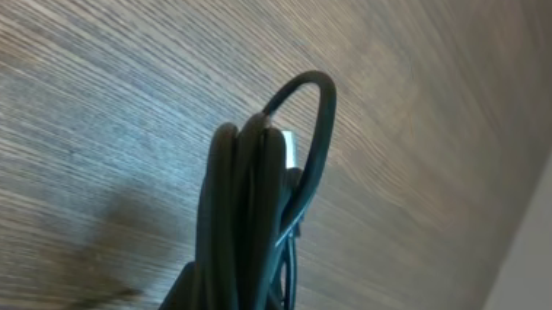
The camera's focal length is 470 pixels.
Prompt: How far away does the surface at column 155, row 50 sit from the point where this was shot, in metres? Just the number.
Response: 0.218

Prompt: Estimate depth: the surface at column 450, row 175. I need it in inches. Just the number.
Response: 20.4

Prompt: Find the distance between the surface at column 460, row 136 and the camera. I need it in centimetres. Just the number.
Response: 50.7

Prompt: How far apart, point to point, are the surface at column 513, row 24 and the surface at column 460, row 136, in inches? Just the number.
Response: 5.3

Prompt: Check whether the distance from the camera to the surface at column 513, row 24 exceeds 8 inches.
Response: Yes

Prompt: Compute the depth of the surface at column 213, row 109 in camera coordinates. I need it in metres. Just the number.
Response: 0.255

